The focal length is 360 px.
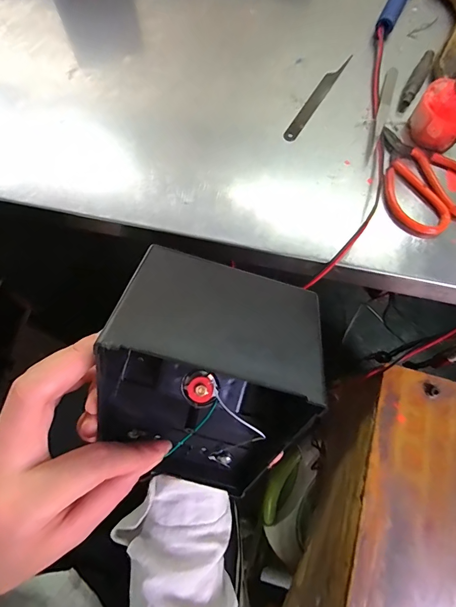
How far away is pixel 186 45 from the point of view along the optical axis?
673mm

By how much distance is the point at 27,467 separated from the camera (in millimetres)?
173

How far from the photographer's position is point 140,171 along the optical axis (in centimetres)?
81.4

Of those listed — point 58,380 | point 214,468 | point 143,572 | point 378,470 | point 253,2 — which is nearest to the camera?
point 58,380

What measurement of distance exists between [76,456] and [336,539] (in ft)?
1.048

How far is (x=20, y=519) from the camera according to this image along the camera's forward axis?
16.0cm

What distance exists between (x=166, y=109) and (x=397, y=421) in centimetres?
70.8

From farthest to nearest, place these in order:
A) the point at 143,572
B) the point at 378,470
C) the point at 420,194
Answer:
the point at 378,470 → the point at 420,194 → the point at 143,572

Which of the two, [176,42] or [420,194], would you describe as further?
[176,42]

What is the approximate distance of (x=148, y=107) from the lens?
73.2cm

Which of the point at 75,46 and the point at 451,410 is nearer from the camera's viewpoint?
the point at 451,410

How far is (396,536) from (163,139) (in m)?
0.786

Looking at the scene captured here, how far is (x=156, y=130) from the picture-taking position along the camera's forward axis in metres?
0.761

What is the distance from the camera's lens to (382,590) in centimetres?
32.3

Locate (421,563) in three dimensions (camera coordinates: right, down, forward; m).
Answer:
(0.178, 0.240, 0.330)

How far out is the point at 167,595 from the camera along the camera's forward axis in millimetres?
274

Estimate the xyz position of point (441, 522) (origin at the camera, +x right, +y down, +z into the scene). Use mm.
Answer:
(201, 207, 338)

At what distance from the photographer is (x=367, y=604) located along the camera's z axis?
0.316 m

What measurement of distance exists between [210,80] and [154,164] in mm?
207

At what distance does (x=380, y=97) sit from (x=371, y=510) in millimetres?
388

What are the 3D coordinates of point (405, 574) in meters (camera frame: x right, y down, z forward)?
(0.162, 0.248, 0.328)

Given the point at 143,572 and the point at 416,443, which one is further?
the point at 416,443

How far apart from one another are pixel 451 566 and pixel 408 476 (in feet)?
0.272
